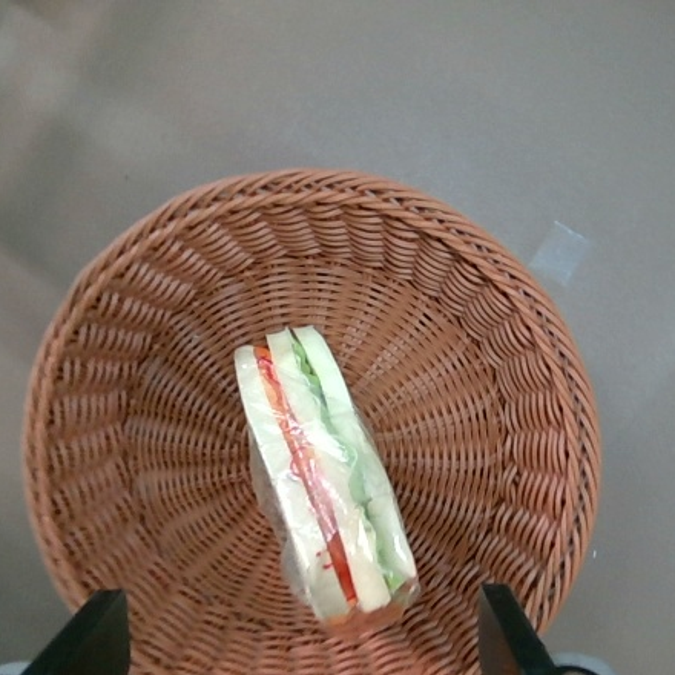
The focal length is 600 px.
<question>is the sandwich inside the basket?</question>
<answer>yes, it is</answer>
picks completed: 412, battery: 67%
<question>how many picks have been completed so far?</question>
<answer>412 picks</answer>
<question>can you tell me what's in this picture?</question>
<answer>a wrapped sandwich with red and green fillings lies in a round brown wicker basket on a grey surface, with two dark gripper fingers at the bottom edge.</answer>
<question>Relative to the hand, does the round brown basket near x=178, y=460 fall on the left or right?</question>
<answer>Left</answer>
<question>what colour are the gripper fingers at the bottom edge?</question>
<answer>the gripper fingers are black.</answer>
